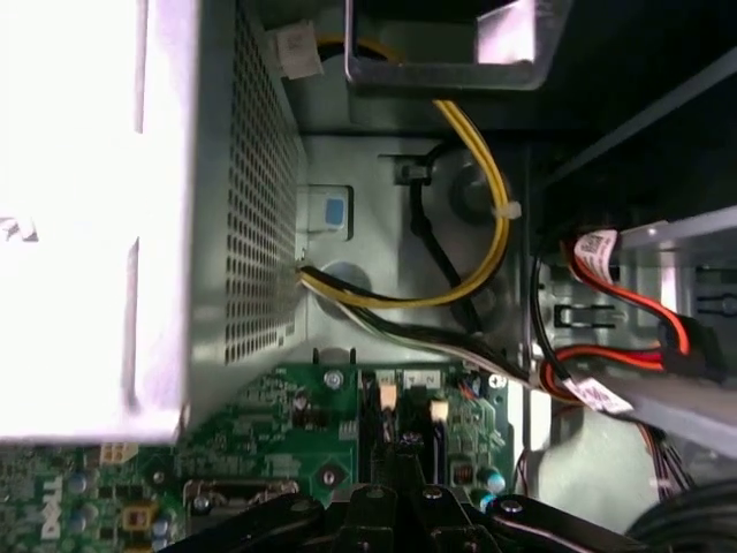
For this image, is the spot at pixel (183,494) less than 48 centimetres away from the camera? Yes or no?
yes

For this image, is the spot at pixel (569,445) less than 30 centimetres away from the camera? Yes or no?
yes

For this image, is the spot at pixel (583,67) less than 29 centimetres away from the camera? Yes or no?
yes

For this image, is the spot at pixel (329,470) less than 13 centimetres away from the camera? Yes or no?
no

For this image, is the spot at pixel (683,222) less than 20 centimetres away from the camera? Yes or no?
yes

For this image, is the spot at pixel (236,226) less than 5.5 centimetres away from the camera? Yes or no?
no

